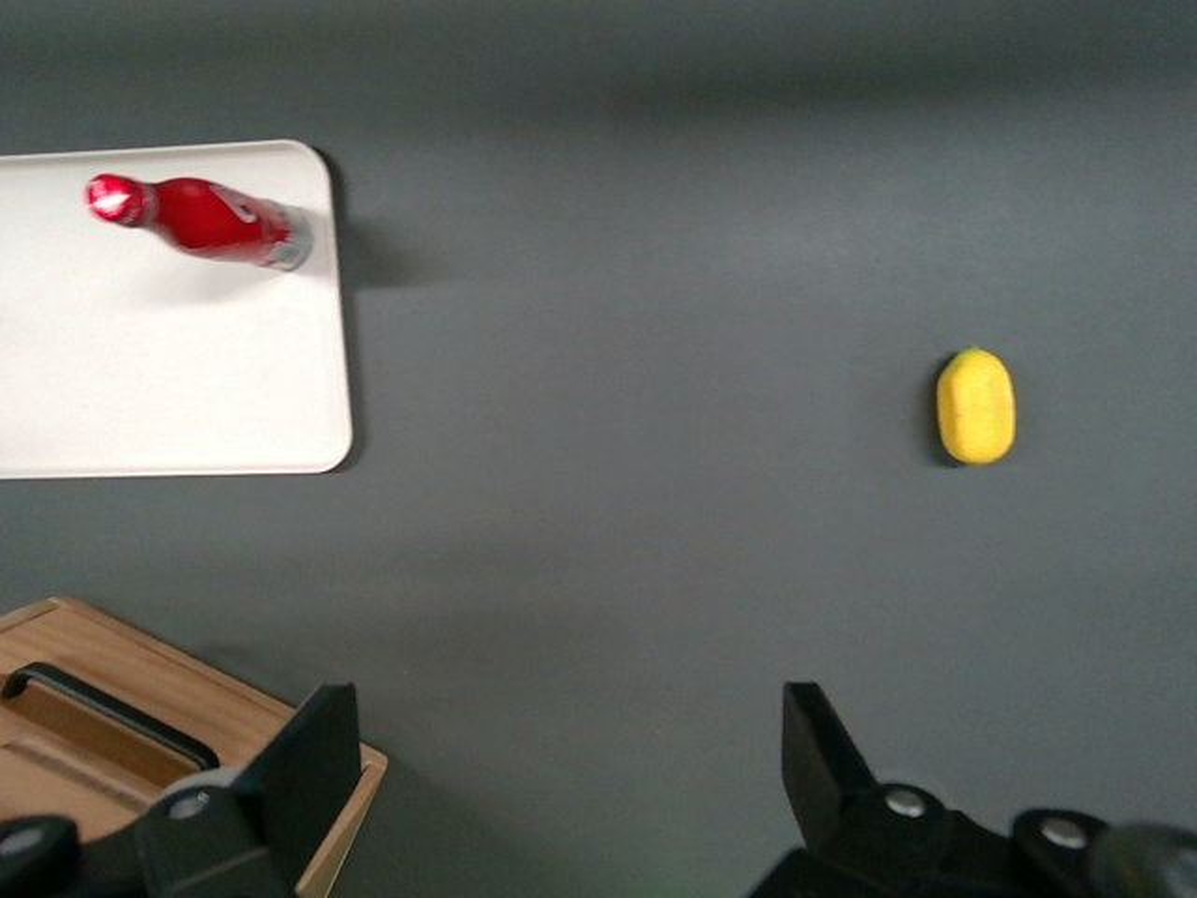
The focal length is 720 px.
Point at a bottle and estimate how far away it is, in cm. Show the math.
Position in the image: (197, 216)
Edge pixels: (189, 253), (201, 179)
Span in the image = √((201 − 189)² + (253 − 179)²) = 75 px
Actual span ≈ 4.7 cm
Distance = focal length × actual span / span in the image = 720 × 4.7 / 75 = 45.1 cm
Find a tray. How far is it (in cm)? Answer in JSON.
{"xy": [169, 375], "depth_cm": 60.3}
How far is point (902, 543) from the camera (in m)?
0.582
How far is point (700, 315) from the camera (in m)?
0.563
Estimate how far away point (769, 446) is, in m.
0.576
